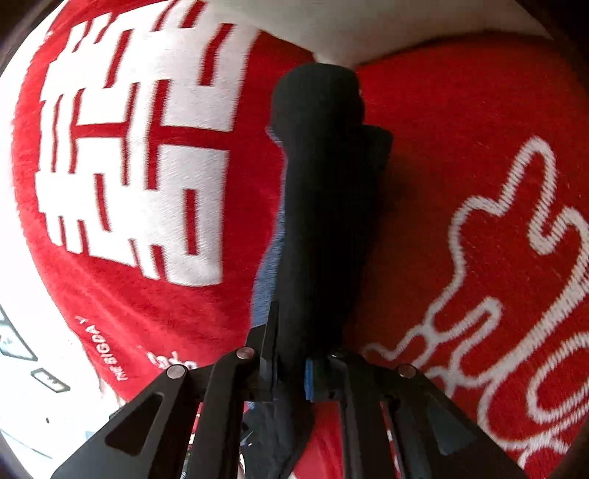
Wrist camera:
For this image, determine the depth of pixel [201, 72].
16.3 centimeters.
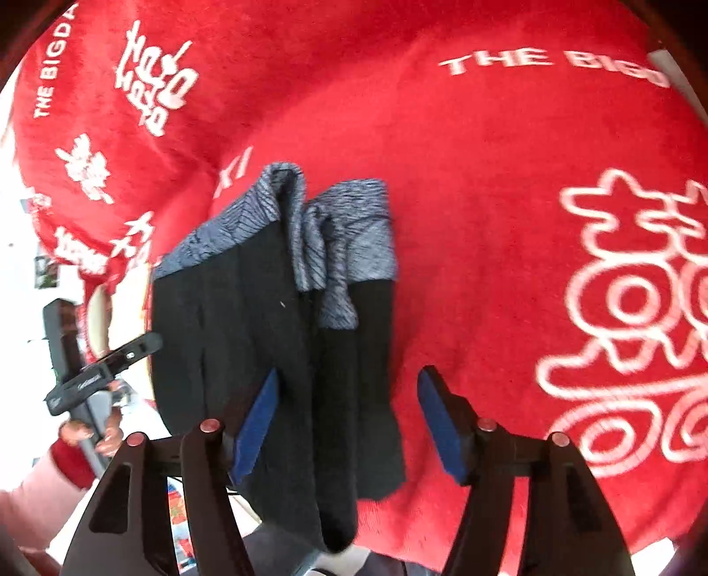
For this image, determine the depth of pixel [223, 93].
21.9 centimeters.
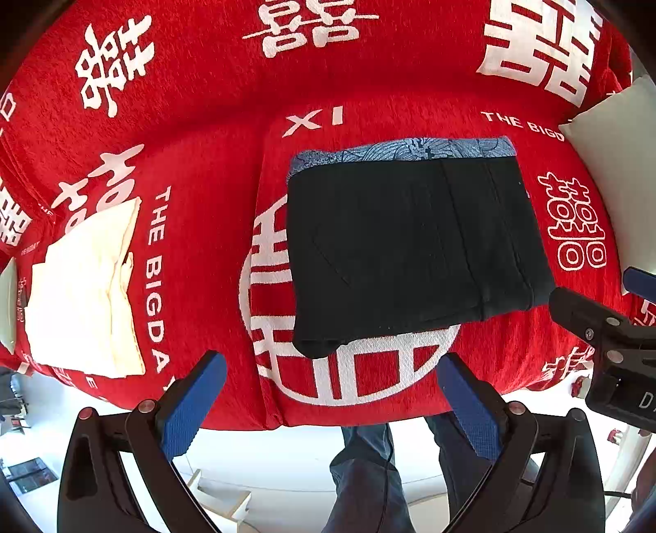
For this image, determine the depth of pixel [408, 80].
31.4 centimeters.
